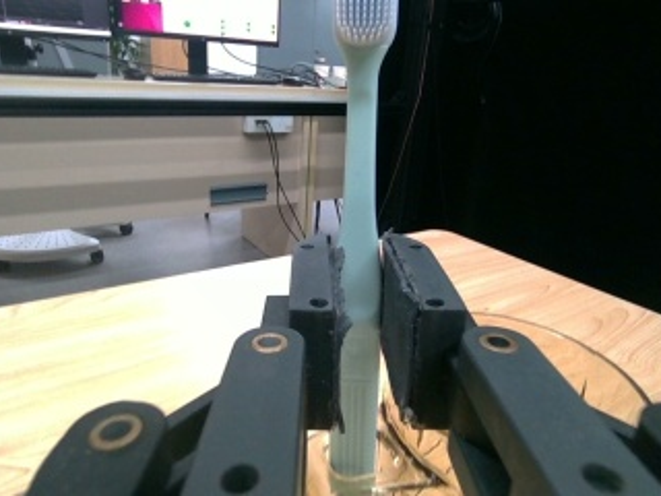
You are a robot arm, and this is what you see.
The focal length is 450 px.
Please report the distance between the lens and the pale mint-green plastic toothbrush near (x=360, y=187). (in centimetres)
10.8 centimetres.
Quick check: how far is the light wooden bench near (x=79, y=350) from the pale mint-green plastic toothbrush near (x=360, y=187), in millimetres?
Looks like 278 millimetres.
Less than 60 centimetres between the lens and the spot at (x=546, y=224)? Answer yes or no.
No.
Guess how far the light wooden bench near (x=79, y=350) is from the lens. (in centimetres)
About 30.1 centimetres from the camera.
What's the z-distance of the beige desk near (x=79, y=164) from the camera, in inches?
It's 50.0 inches away.
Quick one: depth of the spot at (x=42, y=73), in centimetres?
Roughly 134.7 centimetres.
